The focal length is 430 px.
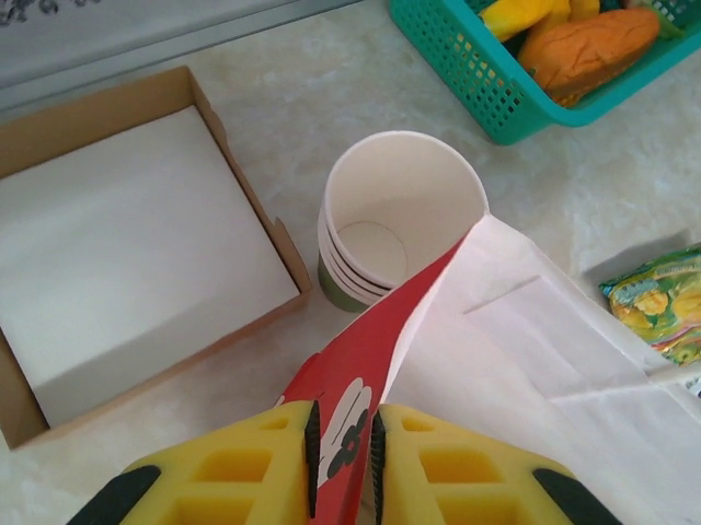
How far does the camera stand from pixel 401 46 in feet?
1.461

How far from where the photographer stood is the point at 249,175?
381mm

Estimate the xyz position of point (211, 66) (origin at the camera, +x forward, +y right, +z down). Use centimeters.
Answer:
(40.4, -12.4, -18.9)

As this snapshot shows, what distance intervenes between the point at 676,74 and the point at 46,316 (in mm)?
684

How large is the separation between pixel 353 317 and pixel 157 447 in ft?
0.580

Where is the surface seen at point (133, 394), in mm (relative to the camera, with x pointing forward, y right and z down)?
(290, -143, 87)

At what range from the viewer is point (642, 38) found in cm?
38.3

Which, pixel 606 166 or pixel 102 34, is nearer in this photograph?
pixel 102 34

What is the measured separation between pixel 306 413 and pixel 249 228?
290 millimetres

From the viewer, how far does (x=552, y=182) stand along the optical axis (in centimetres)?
42.9

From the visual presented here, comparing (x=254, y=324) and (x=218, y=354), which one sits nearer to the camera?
(x=254, y=324)

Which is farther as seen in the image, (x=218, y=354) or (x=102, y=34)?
(x=102, y=34)

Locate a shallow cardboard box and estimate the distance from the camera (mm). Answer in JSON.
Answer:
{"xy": [121, 241], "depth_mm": 338}

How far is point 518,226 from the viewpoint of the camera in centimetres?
40.9

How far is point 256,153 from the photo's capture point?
0.388 m

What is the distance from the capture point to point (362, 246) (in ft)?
1.060

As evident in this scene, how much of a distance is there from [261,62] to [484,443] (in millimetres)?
422

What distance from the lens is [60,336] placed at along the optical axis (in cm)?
31.2
